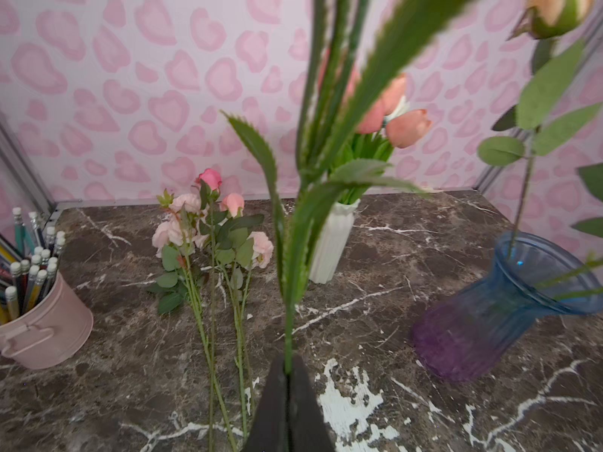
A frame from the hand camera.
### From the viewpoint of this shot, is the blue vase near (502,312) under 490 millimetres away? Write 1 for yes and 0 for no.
1

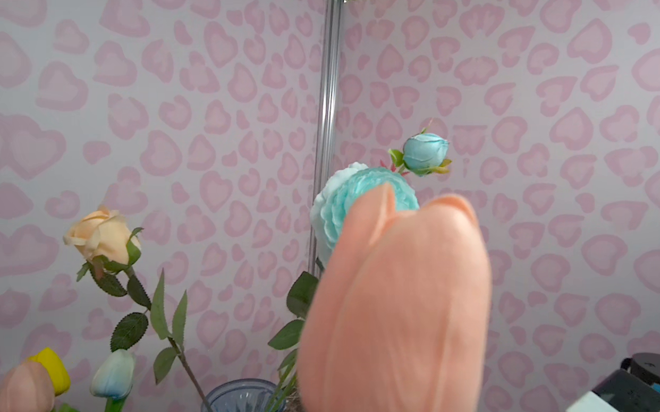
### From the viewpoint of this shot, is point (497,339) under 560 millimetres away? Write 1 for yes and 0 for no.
0

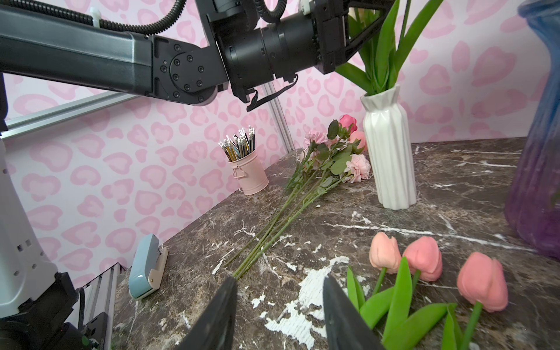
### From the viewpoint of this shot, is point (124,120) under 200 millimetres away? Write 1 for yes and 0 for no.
0

